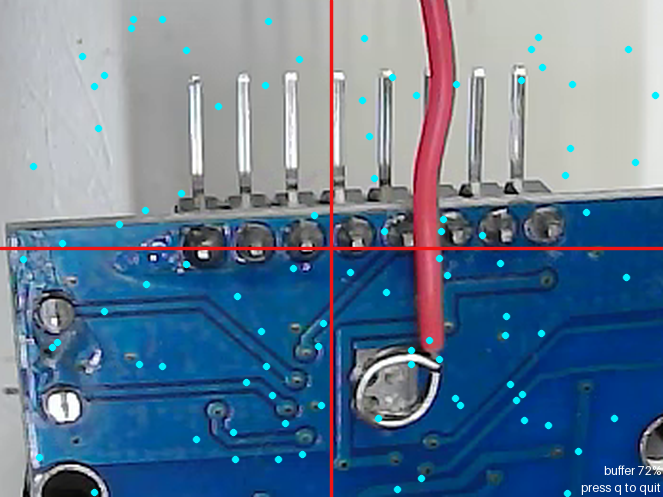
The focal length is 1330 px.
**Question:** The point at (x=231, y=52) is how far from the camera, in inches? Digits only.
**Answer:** 8.2

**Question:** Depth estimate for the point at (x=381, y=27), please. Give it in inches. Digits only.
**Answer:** 8.3

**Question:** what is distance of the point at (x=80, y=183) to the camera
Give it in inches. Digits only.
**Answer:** 8.3

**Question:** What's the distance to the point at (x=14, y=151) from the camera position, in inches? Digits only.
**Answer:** 8.2

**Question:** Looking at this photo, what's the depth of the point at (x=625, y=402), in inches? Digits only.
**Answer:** 5.9

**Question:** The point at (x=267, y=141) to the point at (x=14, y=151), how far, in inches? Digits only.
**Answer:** 1.6

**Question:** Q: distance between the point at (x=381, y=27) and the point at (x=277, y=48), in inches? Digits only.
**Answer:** 0.7

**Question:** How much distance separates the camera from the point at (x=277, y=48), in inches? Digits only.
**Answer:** 8.3

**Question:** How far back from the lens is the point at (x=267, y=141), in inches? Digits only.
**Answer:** 8.4

